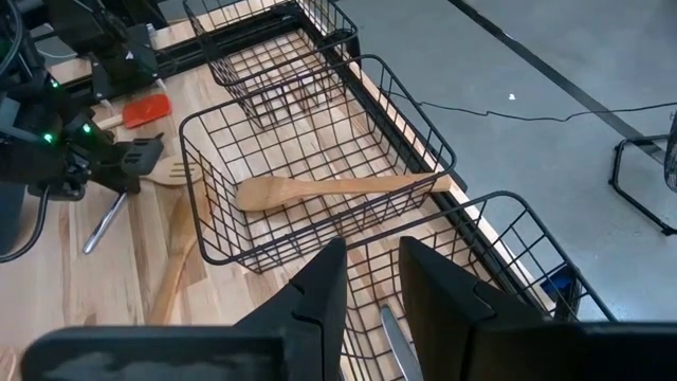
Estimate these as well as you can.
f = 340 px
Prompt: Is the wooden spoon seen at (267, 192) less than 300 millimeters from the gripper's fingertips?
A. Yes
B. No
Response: B

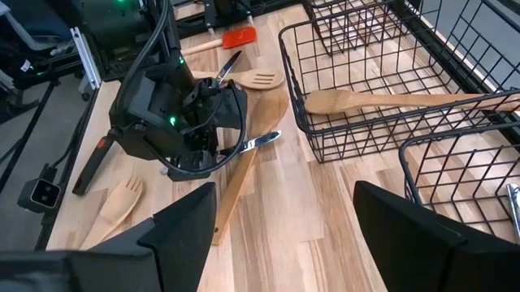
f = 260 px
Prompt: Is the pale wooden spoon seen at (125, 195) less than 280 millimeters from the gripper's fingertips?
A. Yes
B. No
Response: B

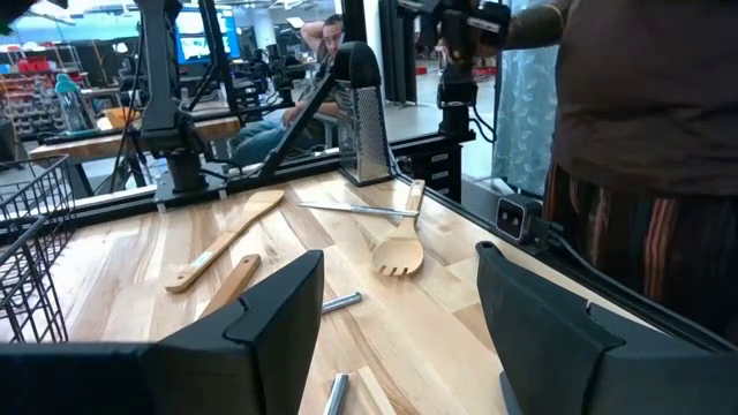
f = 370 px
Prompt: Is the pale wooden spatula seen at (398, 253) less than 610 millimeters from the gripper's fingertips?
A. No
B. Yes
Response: B

